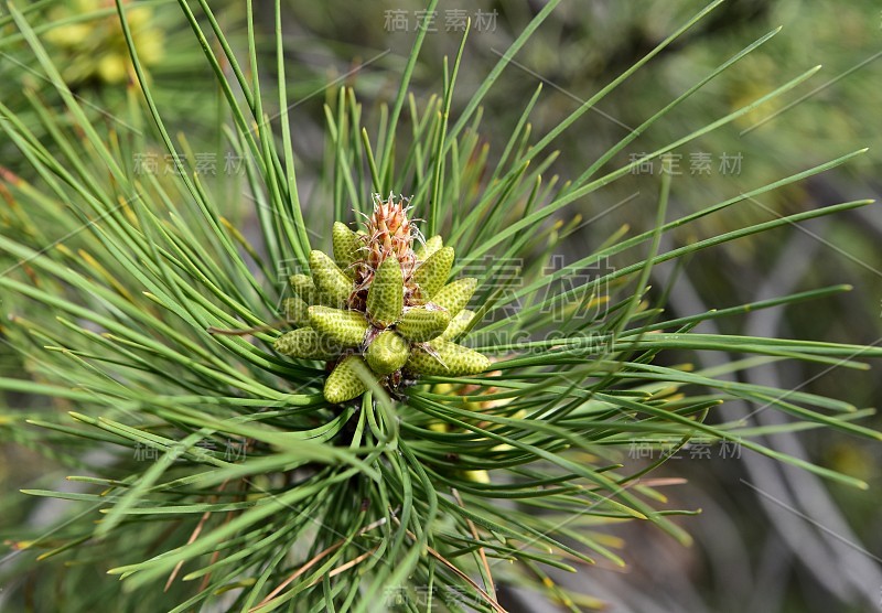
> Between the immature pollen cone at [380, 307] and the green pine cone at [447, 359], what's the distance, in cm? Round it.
2
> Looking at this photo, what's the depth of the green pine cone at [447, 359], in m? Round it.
0.21
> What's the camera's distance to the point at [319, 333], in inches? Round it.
8
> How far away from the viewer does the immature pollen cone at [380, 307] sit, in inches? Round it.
8
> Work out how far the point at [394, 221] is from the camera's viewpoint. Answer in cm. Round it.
22
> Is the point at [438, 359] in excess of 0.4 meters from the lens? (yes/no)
no
